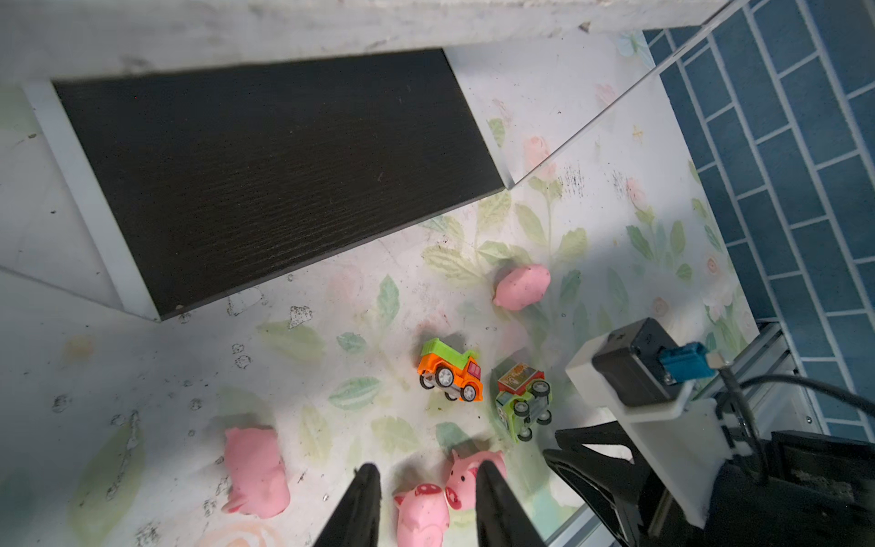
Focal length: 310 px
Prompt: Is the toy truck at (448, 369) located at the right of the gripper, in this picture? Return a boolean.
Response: true

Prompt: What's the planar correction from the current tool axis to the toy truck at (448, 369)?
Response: right 1.4cm and down 5.0cm

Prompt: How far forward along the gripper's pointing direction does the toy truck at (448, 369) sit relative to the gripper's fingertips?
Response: 10.2cm

